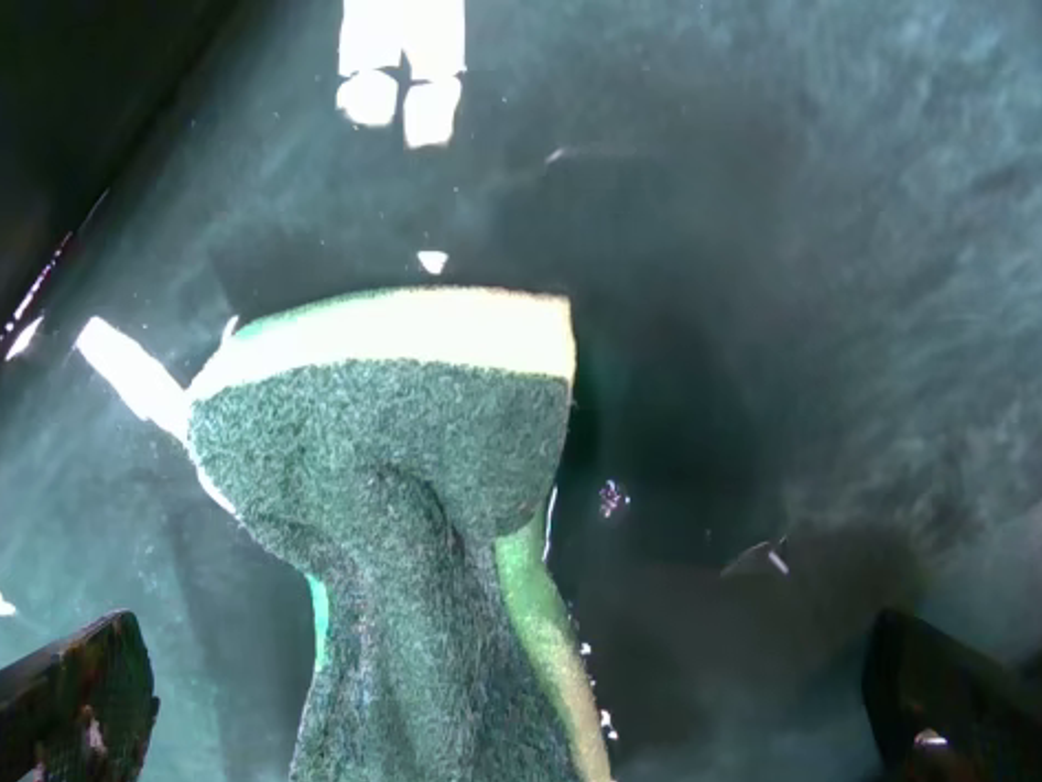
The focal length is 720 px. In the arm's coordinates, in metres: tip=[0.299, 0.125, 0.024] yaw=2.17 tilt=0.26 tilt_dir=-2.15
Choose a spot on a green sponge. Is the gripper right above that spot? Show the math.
Green sponge: at (399, 507)
Where the gripper would land: (510, 615)
Offset right in the picture ≈ -0.016 m
Offset up in the picture ≈ 0.017 m
Picture right, in the arm's axes = (cos(yaw), sin(yaw)) = (cos(2.17), sin(2.17)) = (-0.564, 0.826)
Picture up, in the arm's axes = (-sin(yaw), cos(yaw)) = (-0.826, -0.564)
Move = offset right * picture right + offset up * picture up = -0.016 * (-0.564, 0.826) + 0.017 * (-0.826, -0.564) = (-0.005, -0.023) m
Target = tip + move = (0.299, 0.125) + (-0.005, -0.023) = (0.294, 0.102) m
Length of the move = sqrt((-0.005)^2 + (-0.023)^2) = 0.024 m
Lined up (within 0.02 m)? 0.024 >= 0.02, so no
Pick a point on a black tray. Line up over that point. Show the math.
Black tray: at (906, 263)
Where the gripper would land: (510, 615)
Offset right in the picture ≈ 0.059 m
Offset up in the picture ≈ 0.051 m
Picture right, in the arm's axes = (cos(yaw), sin(yaw)) = (cos(2.17), sin(2.17)) = (-0.564, 0.826)
Picture up, in the arm's axes = (-sin(yaw), cos(yaw)) = (-0.826, -0.564)
Move = offset right * picture right + offset up * picture up = 0.059 * (-0.564, 0.826) + 0.051 * (-0.826, -0.564) = (-0.075, 0.020) m
Target = tip + move = (0.299, 0.125) + (-0.075, 0.020) = (0.224, 0.145) m
Length of the move = sqrt((-0.075)^2 + 0.020^2) = 0.078 m
Already lined up (within 0.02 m)? 0.078 >= 0.02, so no
